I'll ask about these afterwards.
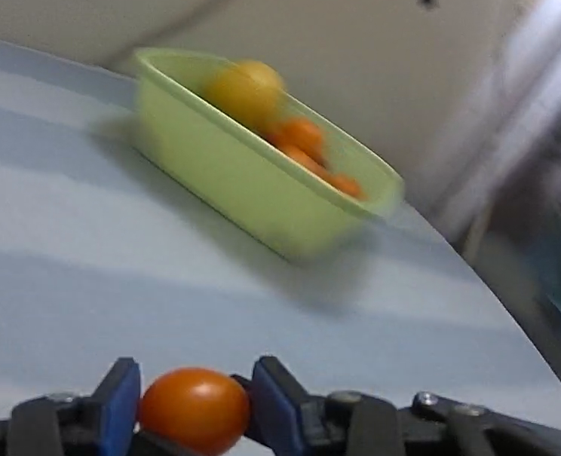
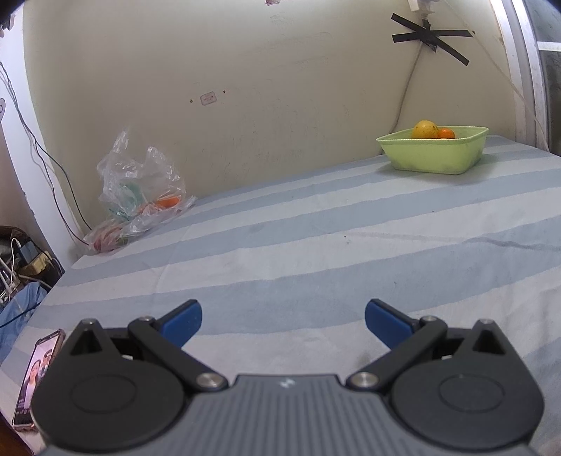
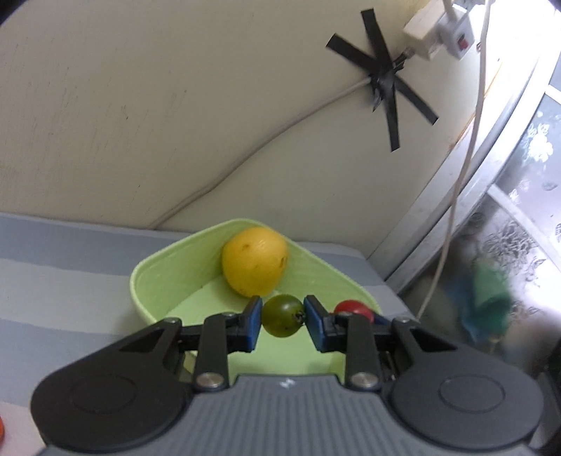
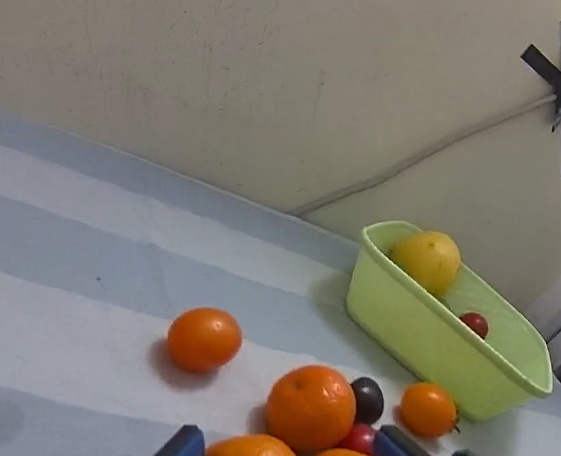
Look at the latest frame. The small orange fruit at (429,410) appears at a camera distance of 26.7 cm.
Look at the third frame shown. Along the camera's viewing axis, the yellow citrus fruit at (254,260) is 20.9 cm out.
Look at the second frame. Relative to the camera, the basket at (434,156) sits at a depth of 31.1 cm.
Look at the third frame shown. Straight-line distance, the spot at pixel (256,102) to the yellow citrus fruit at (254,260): 14.5 cm.
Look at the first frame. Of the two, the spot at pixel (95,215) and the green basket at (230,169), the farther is the green basket at (230,169).
